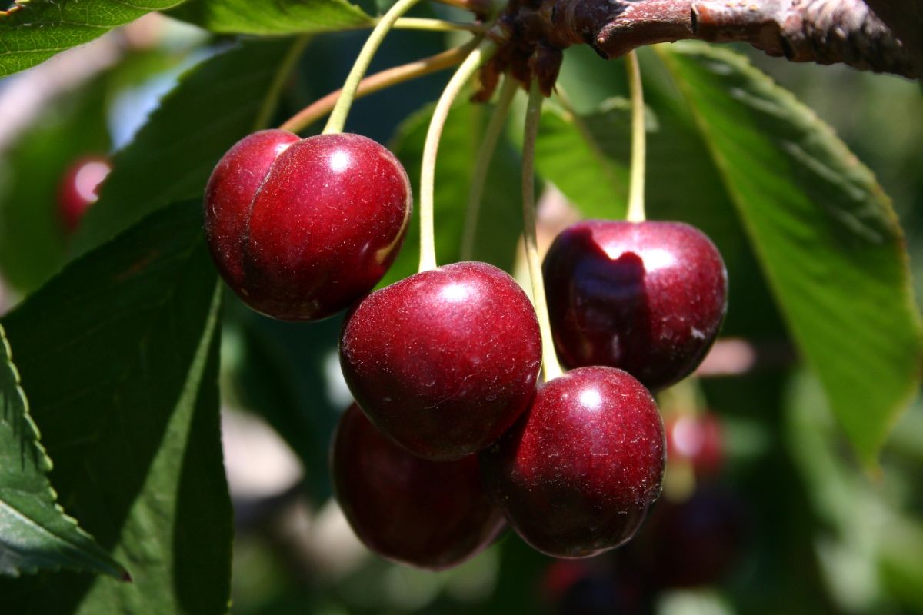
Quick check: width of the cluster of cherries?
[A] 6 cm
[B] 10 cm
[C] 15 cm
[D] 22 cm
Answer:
A
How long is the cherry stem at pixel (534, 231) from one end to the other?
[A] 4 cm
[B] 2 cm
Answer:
A
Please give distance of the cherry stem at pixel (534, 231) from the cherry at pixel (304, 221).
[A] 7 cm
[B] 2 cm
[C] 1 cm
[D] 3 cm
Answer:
D
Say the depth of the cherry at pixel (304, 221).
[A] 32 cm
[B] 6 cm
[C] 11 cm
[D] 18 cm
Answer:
D
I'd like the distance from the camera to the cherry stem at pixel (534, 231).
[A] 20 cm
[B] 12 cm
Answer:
A
